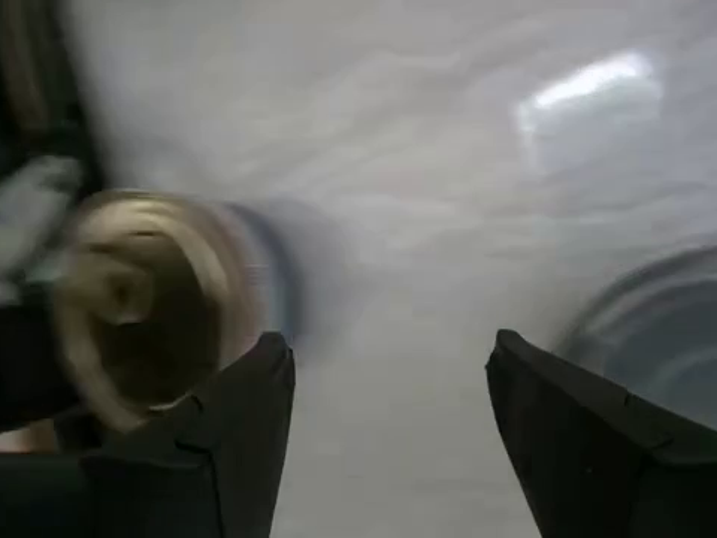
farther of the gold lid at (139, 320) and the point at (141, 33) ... the point at (141, 33)
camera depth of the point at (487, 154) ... 16.0 cm
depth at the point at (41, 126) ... 22.4 cm
